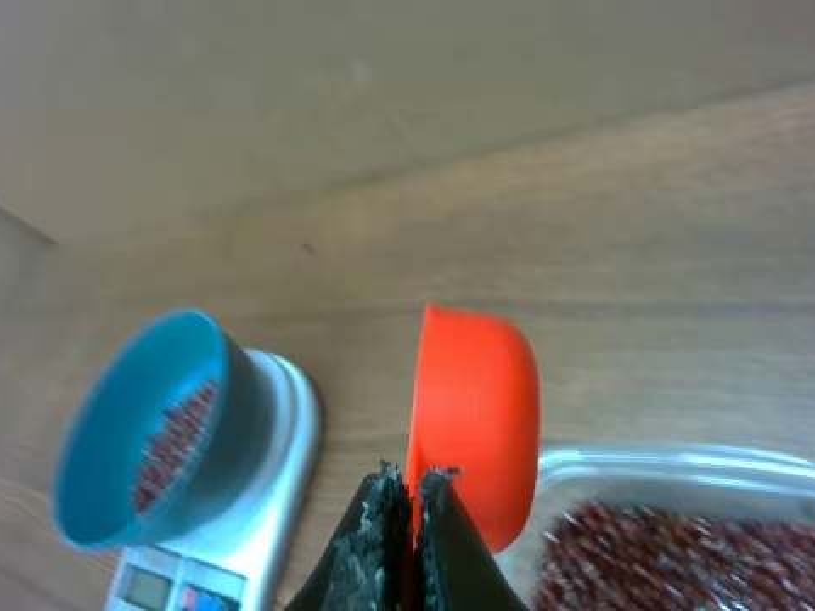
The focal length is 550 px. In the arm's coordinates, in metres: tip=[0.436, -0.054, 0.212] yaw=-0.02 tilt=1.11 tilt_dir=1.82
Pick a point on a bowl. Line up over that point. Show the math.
Bowl: pixel (182, 353)
Spot straight below the gripper: below the image
Offset right in the image ≈ -0.308 m
Offset up in the image ≈ 0.194 m
Image right, in the arm's axes = (cos(yaw), sin(yaw)) = (cos(-0.02), sin(-0.02)) = (1.000, -0.020)
Image up, in the arm's axes = (-sin(yaw), cos(yaw)) = (0.020, 1.000)
Move = offset right × image right + offset up × image up = -0.308 × (1.000, -0.020) + 0.194 × (0.020, 1.000) = (-0.304, 0.200) m
New position = tip + move = (0.436, -0.054) + (-0.304, 0.200) = (0.132, 0.146) m
Distance to move = √((-0.304)² + 0.200²) = 0.364 m
Already lined up (within 0.02 m)? 0.364 ≥ 0.02, so no
